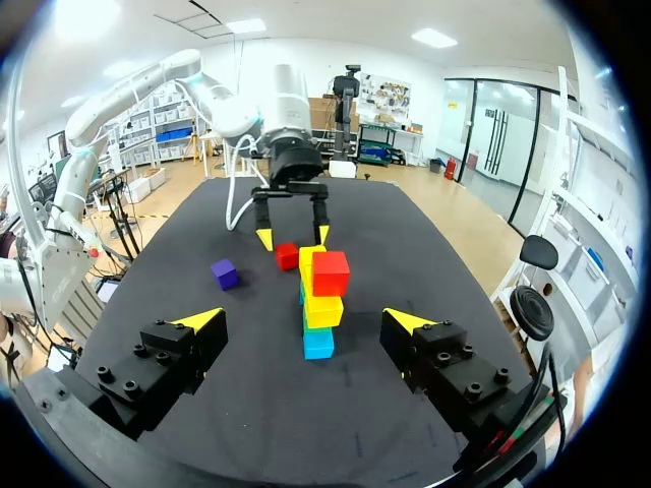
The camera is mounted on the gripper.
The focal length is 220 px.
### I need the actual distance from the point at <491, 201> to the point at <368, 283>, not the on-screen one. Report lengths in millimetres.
3943 millimetres

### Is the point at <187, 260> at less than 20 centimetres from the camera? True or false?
False

